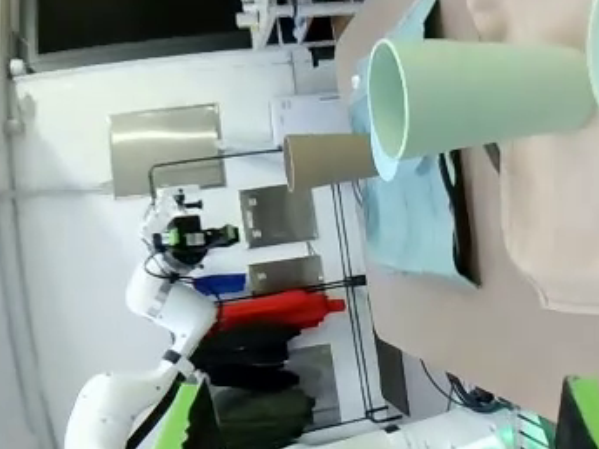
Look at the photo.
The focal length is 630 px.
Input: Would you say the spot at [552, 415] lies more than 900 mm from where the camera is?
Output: no
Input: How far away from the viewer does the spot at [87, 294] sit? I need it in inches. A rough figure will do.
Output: roughly 171 in
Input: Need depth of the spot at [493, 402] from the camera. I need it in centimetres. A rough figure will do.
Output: roughly 100 cm
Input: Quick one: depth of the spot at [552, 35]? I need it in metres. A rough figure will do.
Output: roughly 0.47 m
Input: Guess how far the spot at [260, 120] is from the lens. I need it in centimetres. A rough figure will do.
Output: roughly 451 cm
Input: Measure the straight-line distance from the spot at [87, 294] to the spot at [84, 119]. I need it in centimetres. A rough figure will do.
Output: roughly 125 cm
